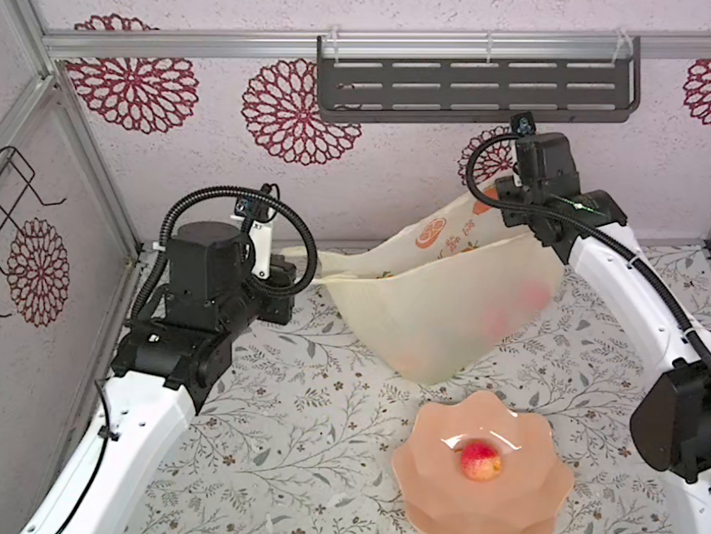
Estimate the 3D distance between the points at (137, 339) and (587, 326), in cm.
81.1
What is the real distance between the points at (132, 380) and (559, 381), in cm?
72.4
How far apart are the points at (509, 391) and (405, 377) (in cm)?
17.7
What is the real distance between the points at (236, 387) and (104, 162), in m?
0.476
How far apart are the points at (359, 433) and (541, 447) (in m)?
0.281
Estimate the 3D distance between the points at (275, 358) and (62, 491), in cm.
62.5
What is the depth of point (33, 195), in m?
0.872
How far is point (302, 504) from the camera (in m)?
0.903
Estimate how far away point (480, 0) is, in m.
0.910
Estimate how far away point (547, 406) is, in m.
1.015
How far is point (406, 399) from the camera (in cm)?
101.6
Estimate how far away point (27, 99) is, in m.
0.916
